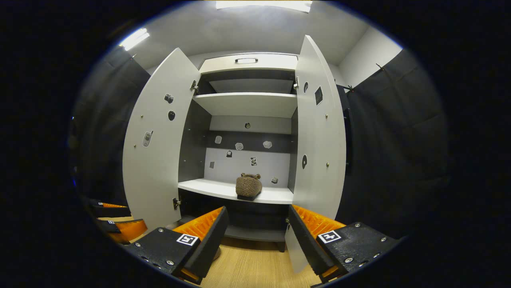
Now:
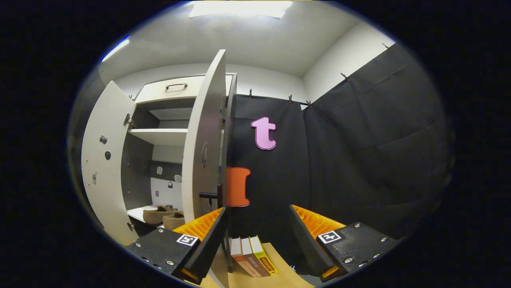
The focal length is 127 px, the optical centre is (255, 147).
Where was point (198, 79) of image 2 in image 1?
[266, 56]
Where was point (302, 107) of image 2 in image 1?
[345, 90]
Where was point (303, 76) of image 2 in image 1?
[339, 64]
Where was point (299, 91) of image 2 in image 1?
[338, 77]
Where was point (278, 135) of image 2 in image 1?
hidden
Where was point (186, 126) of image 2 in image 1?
[249, 98]
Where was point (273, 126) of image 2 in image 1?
hidden
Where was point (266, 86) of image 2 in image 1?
hidden
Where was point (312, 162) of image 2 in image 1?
[357, 140]
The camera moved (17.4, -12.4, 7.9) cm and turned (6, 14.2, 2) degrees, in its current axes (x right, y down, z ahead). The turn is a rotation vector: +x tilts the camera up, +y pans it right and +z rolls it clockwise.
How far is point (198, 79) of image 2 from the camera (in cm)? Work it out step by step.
Match in image 1: (266, 56)
Lens distortion: too large to triangulate
Estimated depth ~ 45.8 cm
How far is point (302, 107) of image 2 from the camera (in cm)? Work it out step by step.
Match in image 1: (345, 90)
Lens distortion: too large to triangulate
Estimated depth ~ 108.5 cm
